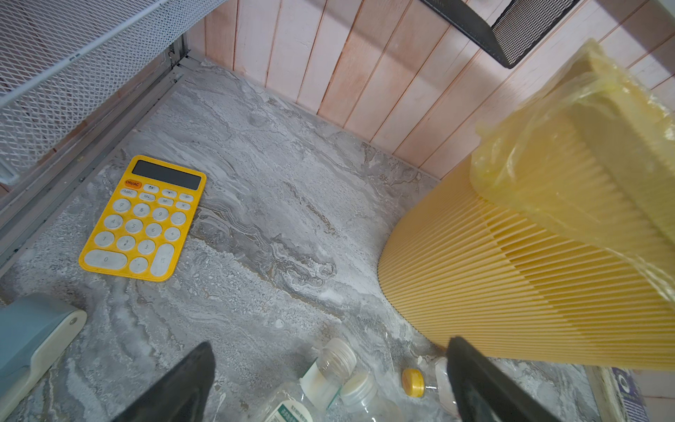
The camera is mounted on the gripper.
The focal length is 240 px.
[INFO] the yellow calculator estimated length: 5.4 in
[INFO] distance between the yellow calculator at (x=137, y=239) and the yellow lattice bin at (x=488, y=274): 14.7 in
